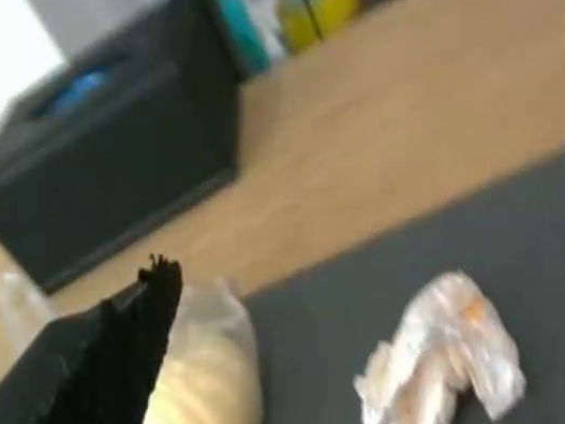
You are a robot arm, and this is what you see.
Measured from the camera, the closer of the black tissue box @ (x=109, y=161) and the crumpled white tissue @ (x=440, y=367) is the crumpled white tissue.
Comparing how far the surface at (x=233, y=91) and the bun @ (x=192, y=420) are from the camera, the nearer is the bun @ (x=192, y=420).
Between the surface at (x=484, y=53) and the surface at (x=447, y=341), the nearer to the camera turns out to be the surface at (x=447, y=341).
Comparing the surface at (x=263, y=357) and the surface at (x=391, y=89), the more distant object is the surface at (x=391, y=89).
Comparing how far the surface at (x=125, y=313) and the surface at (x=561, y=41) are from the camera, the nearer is the surface at (x=125, y=313).
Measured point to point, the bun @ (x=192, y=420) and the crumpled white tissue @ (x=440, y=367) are 4.7 inches apart.
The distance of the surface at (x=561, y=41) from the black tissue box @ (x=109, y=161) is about 13.7 inches.
